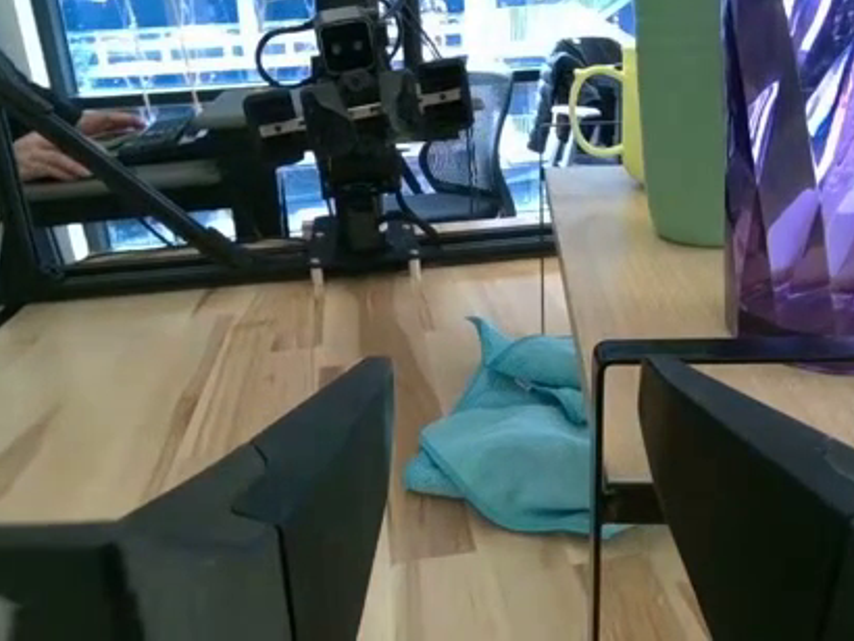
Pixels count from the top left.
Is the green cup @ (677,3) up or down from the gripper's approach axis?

up

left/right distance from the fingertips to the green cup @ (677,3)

right: 8.2 cm

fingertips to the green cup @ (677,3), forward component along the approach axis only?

21.3 cm

